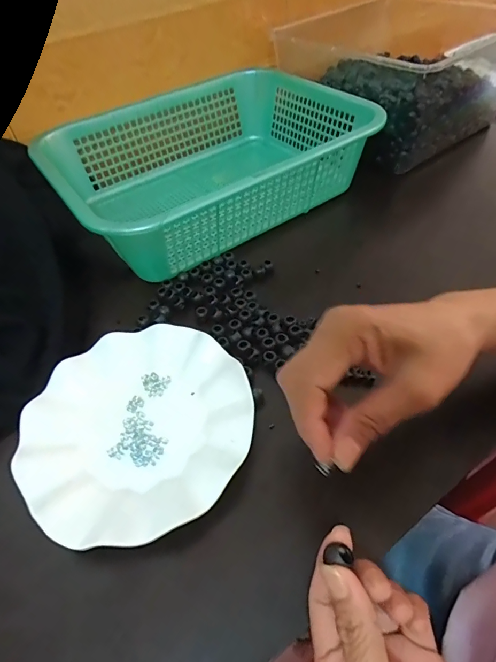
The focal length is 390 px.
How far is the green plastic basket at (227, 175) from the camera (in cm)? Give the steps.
Opposite edges: (87, 230), (363, 99)
Real size ≈ 40.9 cm
Size in the image = √((363 - 87)² + (230 - 99)²) = 306 px
Distance from the camera = focal length · real size / size in the image = 390 · 40.9 / 306 = 52.1 cm
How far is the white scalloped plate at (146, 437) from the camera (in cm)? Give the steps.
Opposite edges: (18, 440), (252, 440)
Real size ≈ 19.5 cm
Size in the image = 252 - 18 = 234 px
Distance from the camera = focal length · real size / size in the image = 390 · 19.5 / 234 = 32.5 cm
